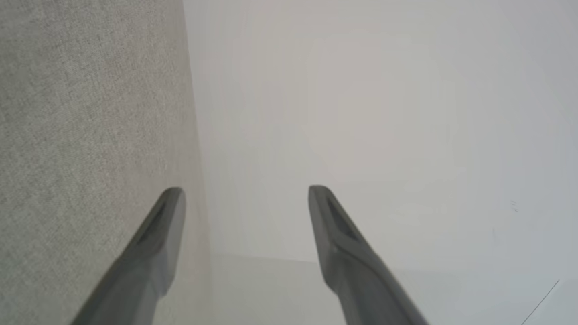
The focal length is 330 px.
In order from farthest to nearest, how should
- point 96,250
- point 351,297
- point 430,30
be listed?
point 430,30 > point 96,250 > point 351,297

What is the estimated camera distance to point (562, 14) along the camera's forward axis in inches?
18.65

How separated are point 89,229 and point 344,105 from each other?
476mm

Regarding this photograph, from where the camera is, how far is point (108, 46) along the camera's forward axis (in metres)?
0.175

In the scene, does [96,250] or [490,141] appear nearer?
[96,250]

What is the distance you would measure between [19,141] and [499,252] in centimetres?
79.4

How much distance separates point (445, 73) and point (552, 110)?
0.567 feet

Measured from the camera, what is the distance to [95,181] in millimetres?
172

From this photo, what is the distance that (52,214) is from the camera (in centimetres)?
14.2

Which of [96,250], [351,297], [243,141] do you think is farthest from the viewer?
[243,141]

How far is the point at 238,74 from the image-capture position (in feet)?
1.856

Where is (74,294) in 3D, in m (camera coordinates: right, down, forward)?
(-0.113, 0.071, 0.164)

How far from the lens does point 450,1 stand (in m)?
0.477

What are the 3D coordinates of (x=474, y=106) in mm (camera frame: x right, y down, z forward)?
(292, -90, 546)

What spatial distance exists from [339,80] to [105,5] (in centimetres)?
43.4

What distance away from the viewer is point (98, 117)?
0.558 ft

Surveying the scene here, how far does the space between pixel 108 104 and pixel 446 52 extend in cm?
49.5

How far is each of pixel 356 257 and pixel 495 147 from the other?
59.1 centimetres

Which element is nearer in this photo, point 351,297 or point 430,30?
point 351,297

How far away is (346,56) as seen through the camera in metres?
0.535

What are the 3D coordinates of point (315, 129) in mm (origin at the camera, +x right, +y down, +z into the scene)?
(47, -61, 610)

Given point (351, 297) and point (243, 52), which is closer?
point (351, 297)

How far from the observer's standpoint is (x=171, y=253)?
0.281ft
